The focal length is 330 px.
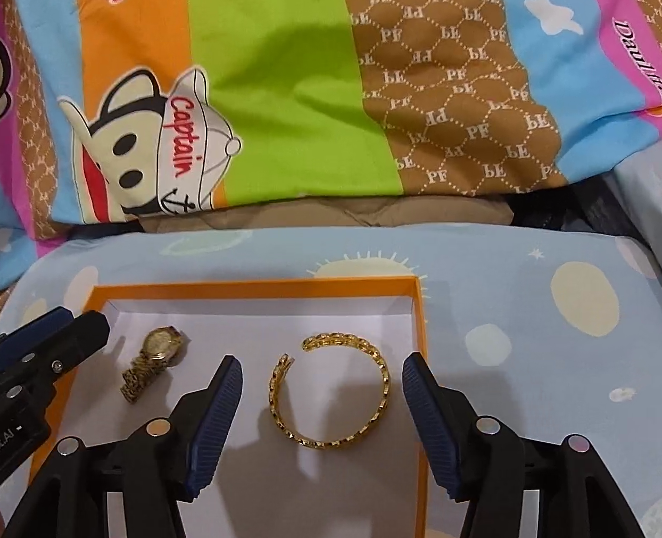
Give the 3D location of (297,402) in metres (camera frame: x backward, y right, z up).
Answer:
(-0.148, -0.016, -0.063)

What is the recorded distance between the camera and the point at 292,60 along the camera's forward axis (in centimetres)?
24.0

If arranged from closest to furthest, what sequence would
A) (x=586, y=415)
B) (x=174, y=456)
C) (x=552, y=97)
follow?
1. (x=174, y=456)
2. (x=586, y=415)
3. (x=552, y=97)

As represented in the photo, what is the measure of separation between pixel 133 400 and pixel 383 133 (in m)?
0.269

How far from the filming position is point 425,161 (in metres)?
0.256

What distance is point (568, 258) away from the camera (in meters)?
0.172

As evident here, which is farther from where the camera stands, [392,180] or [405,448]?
[392,180]

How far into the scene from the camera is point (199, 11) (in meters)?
0.221

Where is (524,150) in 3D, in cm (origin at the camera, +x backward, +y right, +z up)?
(-19.7, 13.9, 8.6)

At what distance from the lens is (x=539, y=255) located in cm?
17.8

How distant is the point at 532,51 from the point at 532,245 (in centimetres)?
18.3

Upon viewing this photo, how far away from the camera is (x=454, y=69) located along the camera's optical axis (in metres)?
0.222

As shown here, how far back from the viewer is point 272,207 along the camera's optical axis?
0.916 ft

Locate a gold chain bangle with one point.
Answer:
(332, 391)

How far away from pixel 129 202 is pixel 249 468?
0.906 ft

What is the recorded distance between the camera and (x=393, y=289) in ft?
0.506

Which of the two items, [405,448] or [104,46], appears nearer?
[405,448]

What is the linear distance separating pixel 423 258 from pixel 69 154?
1.304 feet

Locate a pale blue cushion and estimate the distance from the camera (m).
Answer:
[560,349], 0.139 m
